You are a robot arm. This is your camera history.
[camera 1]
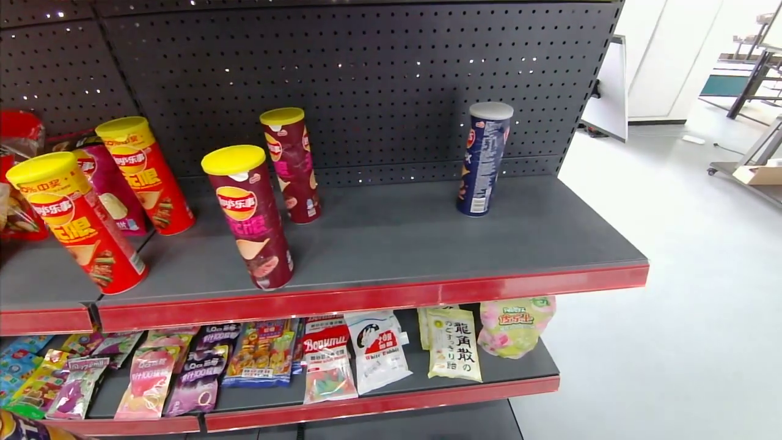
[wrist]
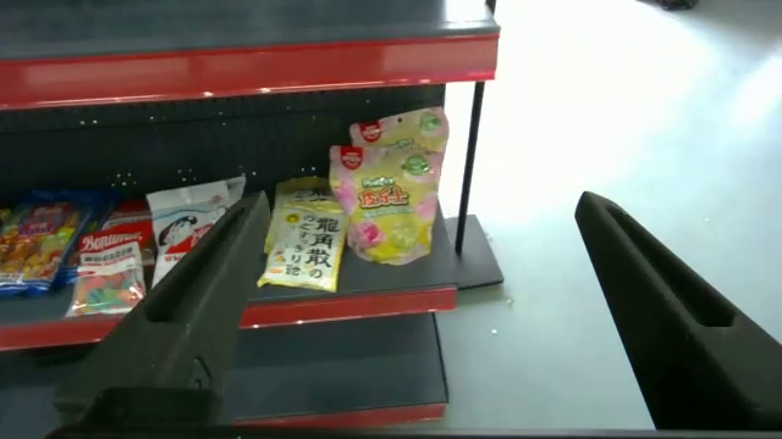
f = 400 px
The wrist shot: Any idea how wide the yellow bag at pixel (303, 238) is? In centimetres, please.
Approx. 11.8 cm
